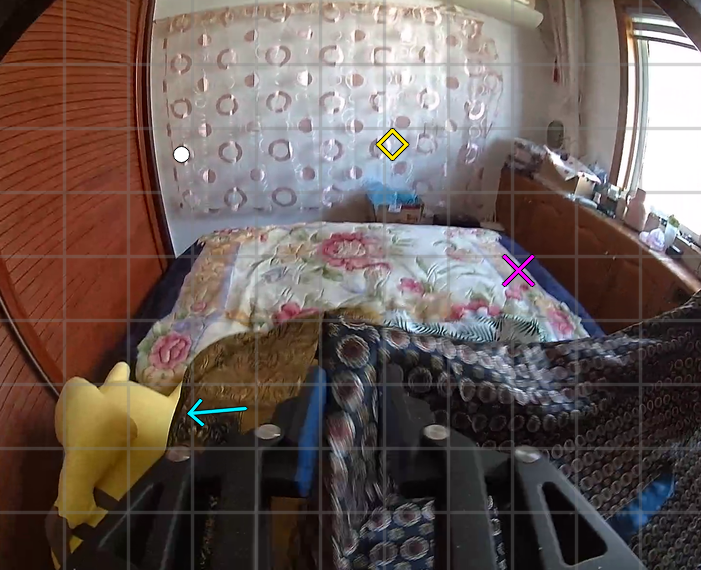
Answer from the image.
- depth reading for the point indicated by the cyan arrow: 19 cm.
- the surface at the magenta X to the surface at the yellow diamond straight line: 116 cm.
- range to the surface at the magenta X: 104 cm.
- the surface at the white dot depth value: 161 cm.
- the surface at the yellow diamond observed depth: 174 cm.
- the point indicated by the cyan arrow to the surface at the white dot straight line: 197 cm.
